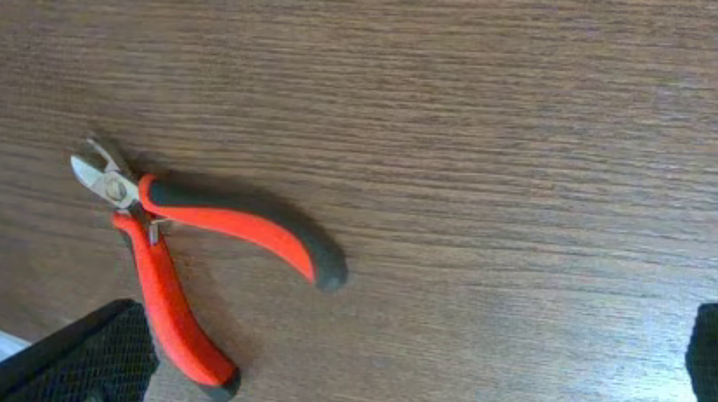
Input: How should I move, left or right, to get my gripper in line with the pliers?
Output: Left
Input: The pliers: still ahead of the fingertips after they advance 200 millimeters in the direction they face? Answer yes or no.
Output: No
